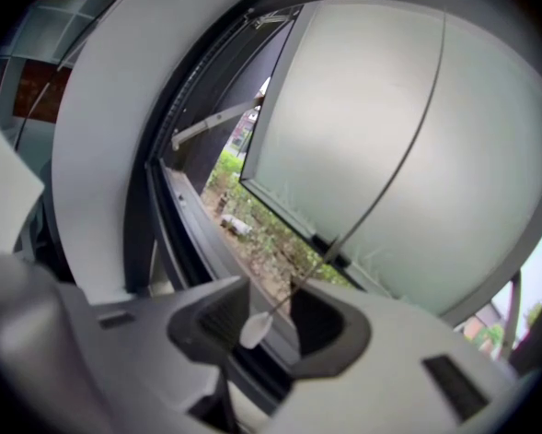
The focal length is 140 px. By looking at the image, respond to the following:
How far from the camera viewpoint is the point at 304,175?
380 mm

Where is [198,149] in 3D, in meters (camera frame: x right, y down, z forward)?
(-0.226, -0.208, 0.372)

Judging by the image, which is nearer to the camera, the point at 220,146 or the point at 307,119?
the point at 307,119

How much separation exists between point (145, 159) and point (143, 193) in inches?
4.46

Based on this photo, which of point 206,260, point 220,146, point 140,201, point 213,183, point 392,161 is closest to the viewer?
point 206,260

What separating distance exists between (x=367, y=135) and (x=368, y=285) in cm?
35.5

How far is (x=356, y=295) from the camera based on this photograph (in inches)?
2.56

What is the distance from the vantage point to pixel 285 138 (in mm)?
390

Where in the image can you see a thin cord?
(392, 181)

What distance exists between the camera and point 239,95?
1.092ft

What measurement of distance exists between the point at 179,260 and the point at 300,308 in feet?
0.451

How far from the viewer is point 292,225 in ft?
1.300

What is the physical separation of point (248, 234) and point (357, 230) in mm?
1686

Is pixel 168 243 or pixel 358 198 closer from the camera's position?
pixel 168 243

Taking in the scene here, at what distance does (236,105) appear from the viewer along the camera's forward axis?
32.1 centimetres

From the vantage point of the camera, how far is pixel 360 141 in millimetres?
261

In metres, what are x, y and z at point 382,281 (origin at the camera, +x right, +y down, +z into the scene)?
(0.279, 0.164, 0.279)

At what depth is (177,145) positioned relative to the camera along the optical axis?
0.962 ft
